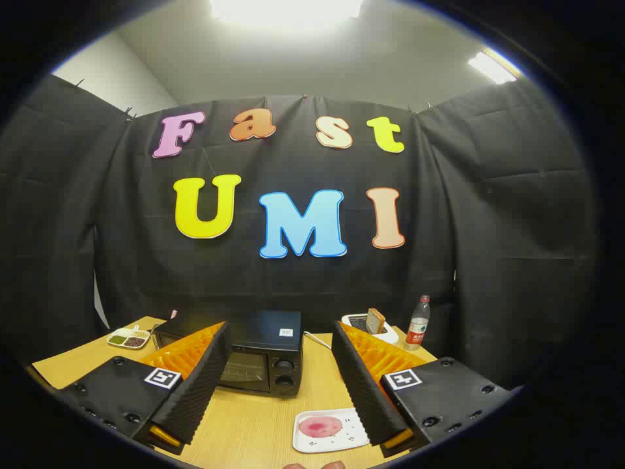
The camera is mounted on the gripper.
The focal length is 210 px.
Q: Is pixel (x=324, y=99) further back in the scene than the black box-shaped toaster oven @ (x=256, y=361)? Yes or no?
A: yes
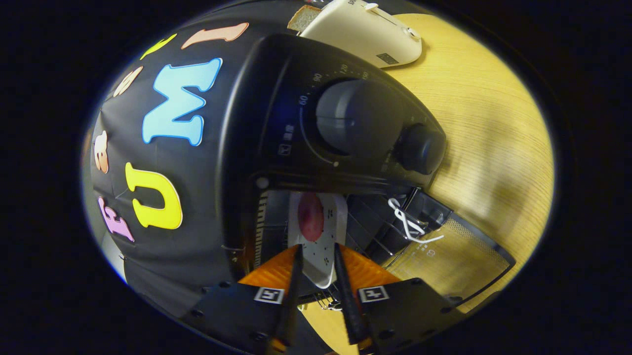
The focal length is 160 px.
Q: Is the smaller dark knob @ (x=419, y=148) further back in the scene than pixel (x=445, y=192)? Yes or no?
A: no
